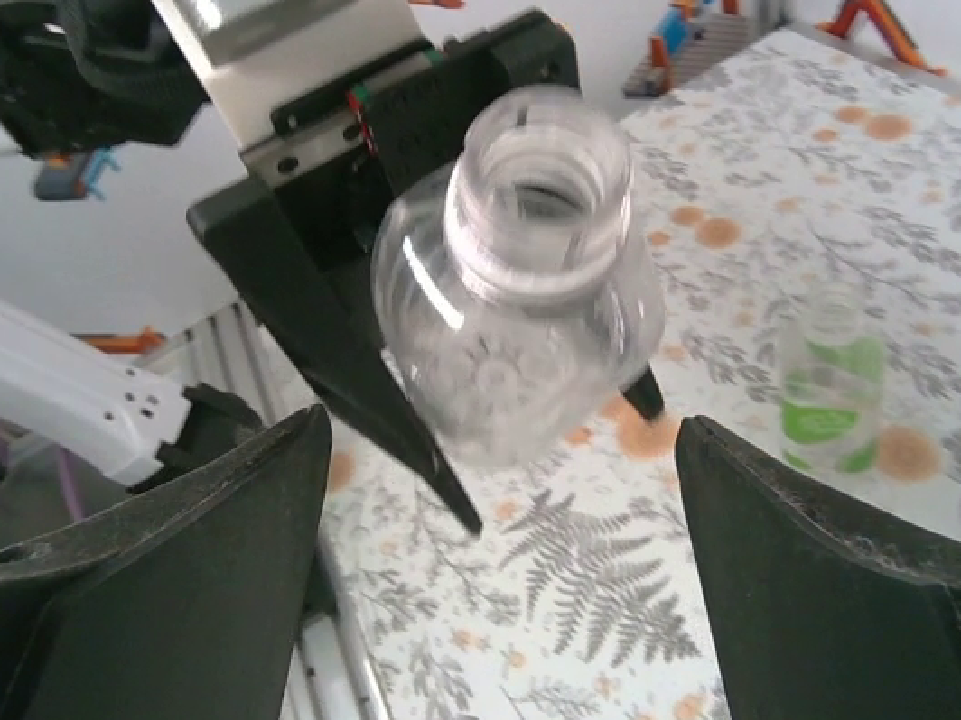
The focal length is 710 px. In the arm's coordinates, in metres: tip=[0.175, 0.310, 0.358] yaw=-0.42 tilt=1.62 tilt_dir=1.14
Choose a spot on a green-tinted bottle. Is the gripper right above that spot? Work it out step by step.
Green-tinted bottle: at (828, 379)
Spot straight below the gripper: (502, 427)
Error right in the image ≈ 0.119 m
Error up in the image ≈ 0.166 m
Image right, in the arm's axes = (cos(yaw), sin(yaw)) = (cos(-0.42), sin(-0.42)) = (0.913, -0.408)
Image up, in the arm's axes = (-sin(yaw), cos(yaw)) = (0.408, 0.913)
Move = error right × image right + error up × image up = 0.119 × (0.913, -0.408) + 0.166 × (0.408, 0.913) = (0.176, 0.103) m
Target = tip + move = (0.175, 0.310) + (0.176, 0.103) = (0.351, 0.413) m
Length of the move = √(0.176² + 0.103²) = 0.204 m
Lined up (within 0.02 m)? 0.204 ≥ 0.02, so no
